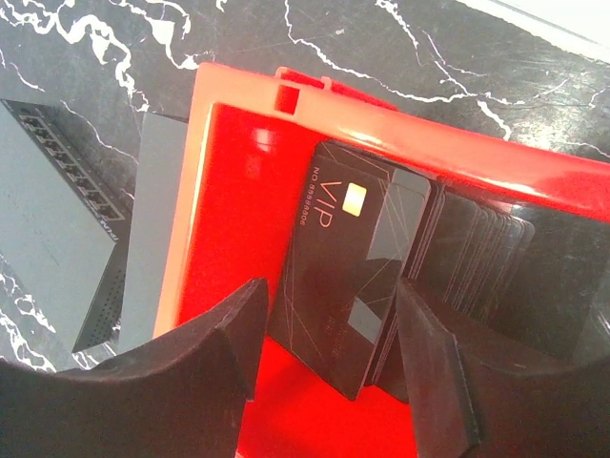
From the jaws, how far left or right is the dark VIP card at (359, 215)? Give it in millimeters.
11 millimeters to the right
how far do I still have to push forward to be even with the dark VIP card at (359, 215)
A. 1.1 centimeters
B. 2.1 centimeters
B
